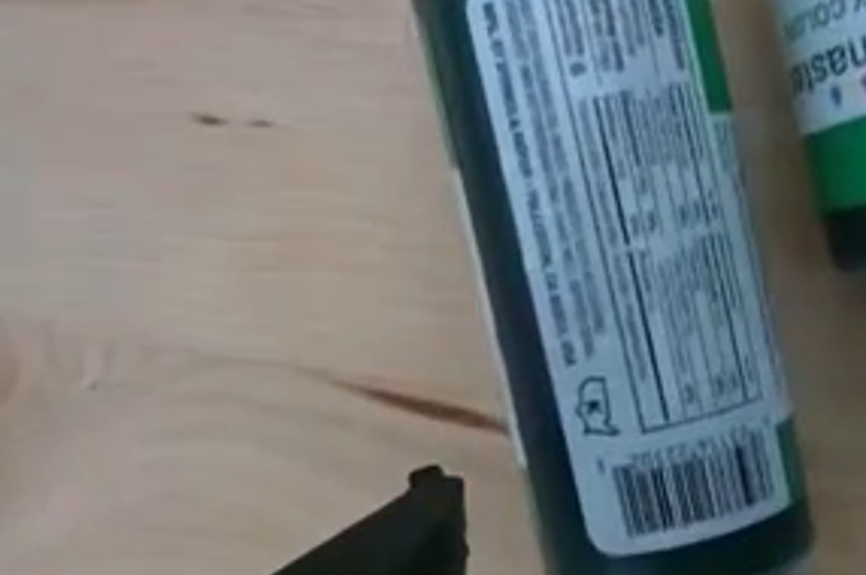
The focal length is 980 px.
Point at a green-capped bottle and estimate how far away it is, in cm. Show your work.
Position in the image: (619, 313)
Endpoints: (512, 433), (783, 370)
Apparent size = sqrt((783 - 512)**2 + (433 - 370)**2) = 278 px
True size ~ 3.3 cm
Depth = focal length * true size / apparent size = 980 * 3.3 / 278 = 11.6 cm
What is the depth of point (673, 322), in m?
0.111
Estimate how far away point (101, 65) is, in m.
0.152
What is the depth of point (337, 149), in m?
0.150
